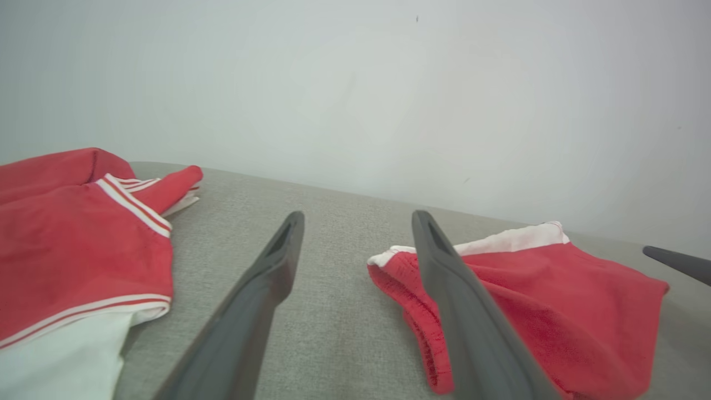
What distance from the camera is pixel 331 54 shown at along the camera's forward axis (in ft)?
1.437

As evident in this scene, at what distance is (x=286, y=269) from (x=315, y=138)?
454mm

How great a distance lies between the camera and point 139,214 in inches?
8.62

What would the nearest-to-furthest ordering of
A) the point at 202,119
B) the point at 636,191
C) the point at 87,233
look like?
the point at 87,233 < the point at 202,119 < the point at 636,191

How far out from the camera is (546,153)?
0.517 m

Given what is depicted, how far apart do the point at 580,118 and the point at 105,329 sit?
693 millimetres

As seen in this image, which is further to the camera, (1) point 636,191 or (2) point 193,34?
(1) point 636,191

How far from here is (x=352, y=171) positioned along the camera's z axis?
53.7 cm

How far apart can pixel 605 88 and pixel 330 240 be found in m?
0.562

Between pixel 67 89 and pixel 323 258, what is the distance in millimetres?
615

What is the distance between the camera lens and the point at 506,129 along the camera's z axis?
1.628 ft

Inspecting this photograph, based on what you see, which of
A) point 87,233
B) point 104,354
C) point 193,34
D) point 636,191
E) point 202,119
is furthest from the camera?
point 636,191

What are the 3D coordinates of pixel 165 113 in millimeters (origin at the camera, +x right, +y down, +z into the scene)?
(-358, -184, 484)

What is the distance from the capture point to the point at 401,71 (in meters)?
0.450

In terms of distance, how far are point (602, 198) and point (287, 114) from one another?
67.4cm

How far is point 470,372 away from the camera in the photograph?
61mm

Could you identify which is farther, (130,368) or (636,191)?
(636,191)

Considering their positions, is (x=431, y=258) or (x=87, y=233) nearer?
(x=431, y=258)

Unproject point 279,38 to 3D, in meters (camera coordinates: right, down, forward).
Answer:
(-0.129, -0.283, 0.427)

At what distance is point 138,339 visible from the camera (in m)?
0.159

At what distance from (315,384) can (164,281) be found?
0.130 metres

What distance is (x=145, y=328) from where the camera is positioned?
165 mm

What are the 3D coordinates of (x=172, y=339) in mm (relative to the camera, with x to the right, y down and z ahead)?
(-117, 79, 163)
